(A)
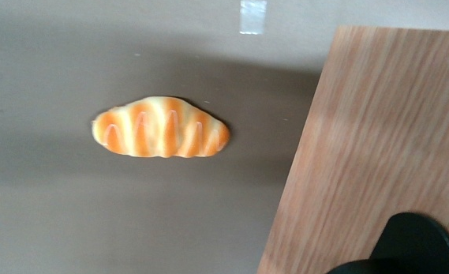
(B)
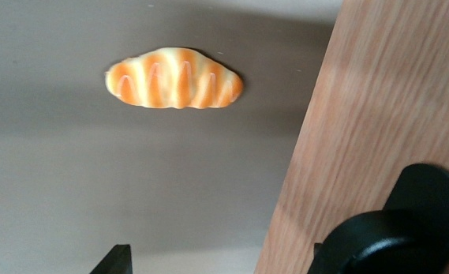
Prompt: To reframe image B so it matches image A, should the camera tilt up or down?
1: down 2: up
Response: 2

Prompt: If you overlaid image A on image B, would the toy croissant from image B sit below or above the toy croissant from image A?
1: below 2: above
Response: 2

